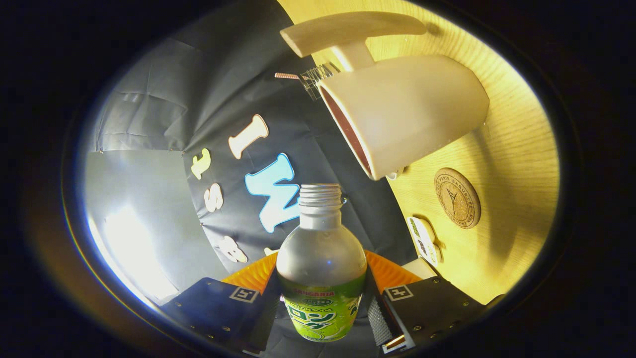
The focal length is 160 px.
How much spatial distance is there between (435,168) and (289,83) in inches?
34.00

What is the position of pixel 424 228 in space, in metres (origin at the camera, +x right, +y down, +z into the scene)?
(0.175, 0.085, 0.233)

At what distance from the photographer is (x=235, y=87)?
2.405ft

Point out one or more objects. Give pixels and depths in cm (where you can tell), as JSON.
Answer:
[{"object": "beige mug", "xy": [405, 117], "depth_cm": 4.7}, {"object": "wooden table", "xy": [516, 159]}, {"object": "uncapped soda bottle", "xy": [321, 263], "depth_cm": 8.6}]

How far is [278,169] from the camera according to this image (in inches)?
28.26

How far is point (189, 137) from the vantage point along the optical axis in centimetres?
92.9

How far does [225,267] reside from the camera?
910 millimetres

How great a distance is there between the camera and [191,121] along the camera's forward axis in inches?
33.04

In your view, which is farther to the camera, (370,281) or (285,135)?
(285,135)

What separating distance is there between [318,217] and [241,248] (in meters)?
0.97

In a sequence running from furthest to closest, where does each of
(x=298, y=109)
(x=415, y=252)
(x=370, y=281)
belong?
1. (x=298, y=109)
2. (x=415, y=252)
3. (x=370, y=281)

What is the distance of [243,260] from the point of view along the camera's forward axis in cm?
83.8

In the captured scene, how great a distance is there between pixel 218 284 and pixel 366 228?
0.63 metres

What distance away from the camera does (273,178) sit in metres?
0.73

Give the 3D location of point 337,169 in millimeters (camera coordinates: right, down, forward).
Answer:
(58, -74, 646)

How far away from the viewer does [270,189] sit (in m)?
0.73

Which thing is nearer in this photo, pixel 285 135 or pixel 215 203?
pixel 285 135

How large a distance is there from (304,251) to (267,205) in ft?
2.31
